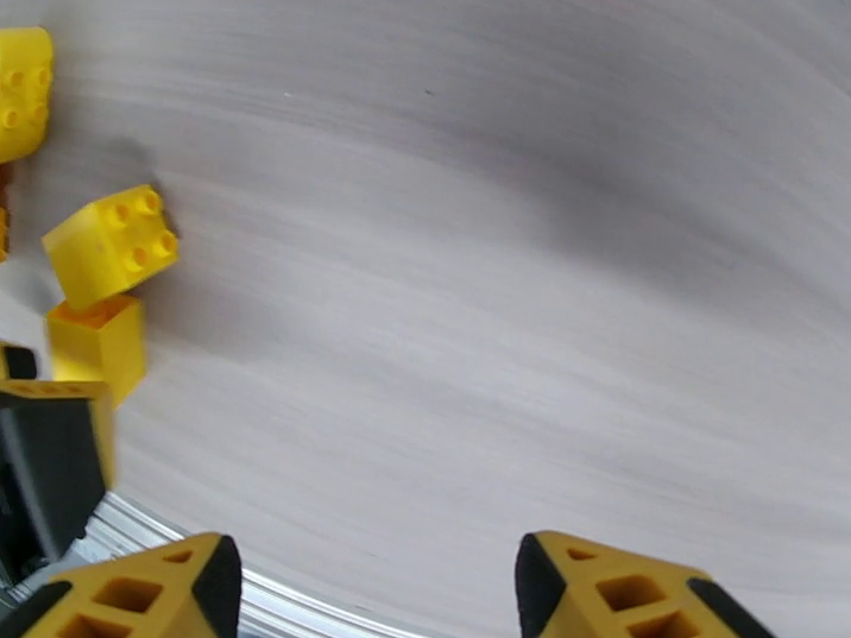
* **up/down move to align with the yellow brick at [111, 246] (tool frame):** Up 38 millimeters.
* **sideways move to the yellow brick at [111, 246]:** Left 92 millimeters.
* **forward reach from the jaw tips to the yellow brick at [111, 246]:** 81 millimeters.
